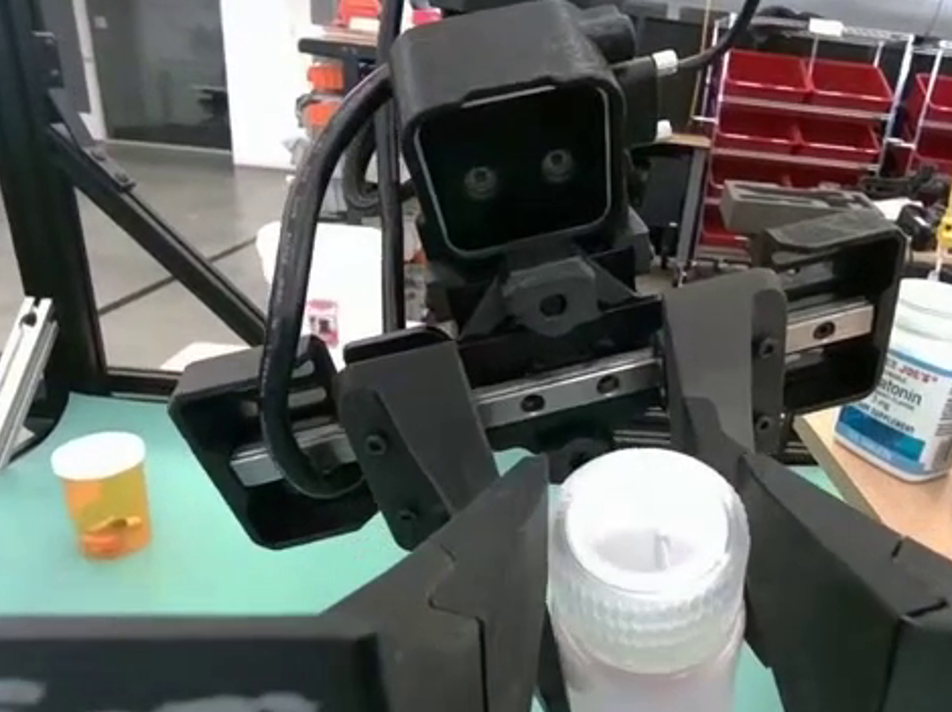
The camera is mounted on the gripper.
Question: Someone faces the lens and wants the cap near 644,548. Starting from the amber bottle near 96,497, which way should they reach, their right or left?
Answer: left

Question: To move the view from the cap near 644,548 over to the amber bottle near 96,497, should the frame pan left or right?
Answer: left

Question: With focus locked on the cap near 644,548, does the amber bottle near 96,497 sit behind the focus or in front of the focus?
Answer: behind the focus

